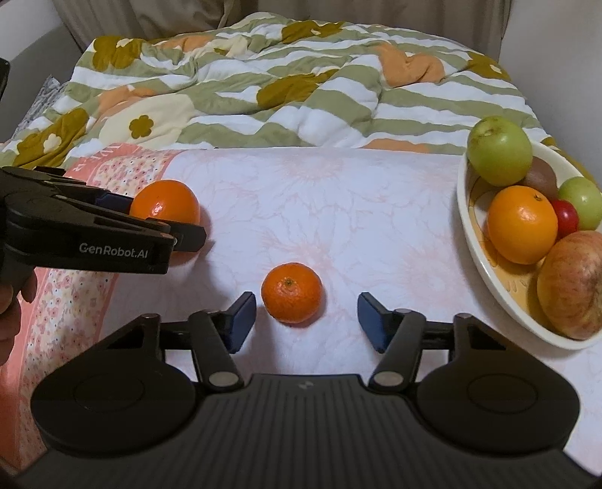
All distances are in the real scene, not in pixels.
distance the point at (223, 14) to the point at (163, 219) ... 1233 millimetres
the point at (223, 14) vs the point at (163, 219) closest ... The point at (163, 219)
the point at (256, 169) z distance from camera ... 237 millimetres
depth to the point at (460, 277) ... 173 millimetres
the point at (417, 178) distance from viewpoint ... 220 millimetres
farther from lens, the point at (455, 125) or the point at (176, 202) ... The point at (455, 125)
